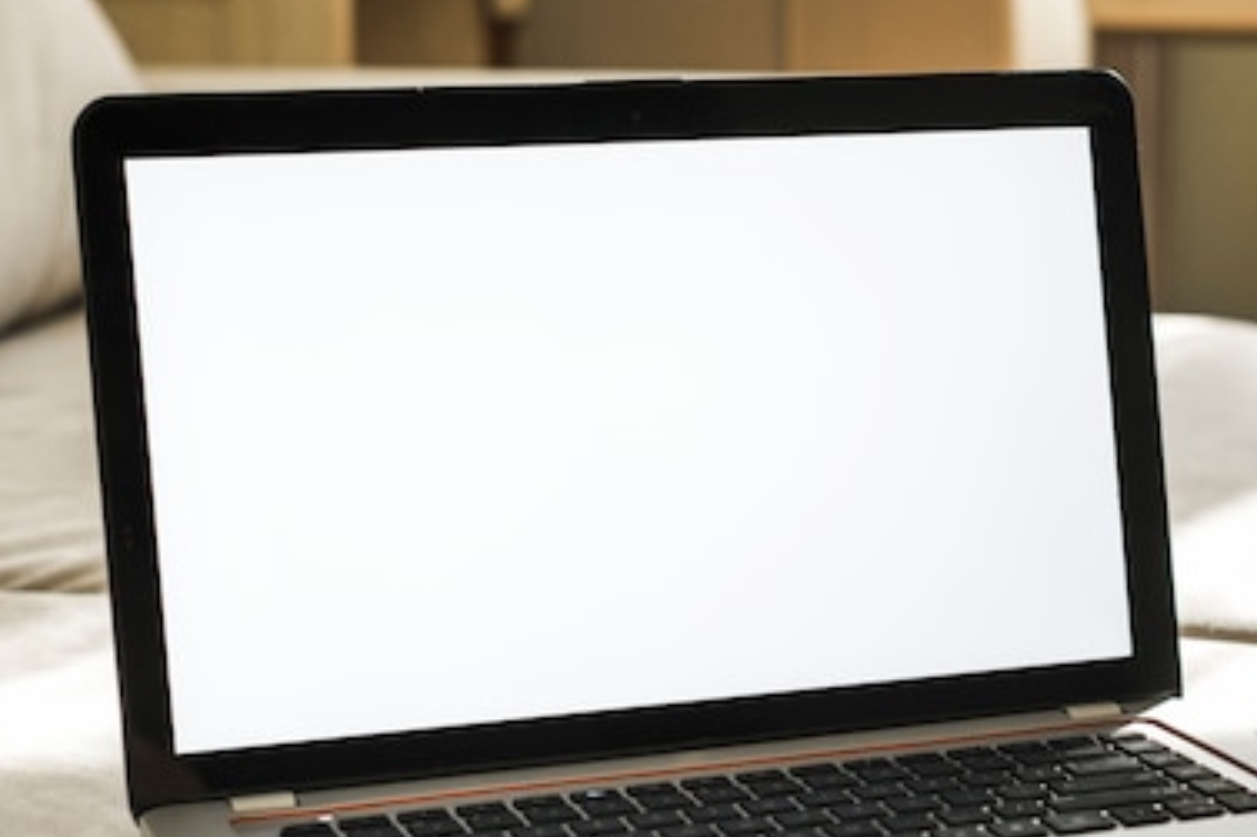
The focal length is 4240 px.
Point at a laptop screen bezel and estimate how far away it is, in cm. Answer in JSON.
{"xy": [595, 121], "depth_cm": 136.8}
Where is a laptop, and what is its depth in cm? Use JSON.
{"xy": [675, 575], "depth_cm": 134.1}
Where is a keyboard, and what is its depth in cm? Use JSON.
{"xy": [748, 821], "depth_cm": 122.2}
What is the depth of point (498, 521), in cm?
132.7
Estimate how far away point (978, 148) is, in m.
1.407
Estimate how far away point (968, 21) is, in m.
3.057
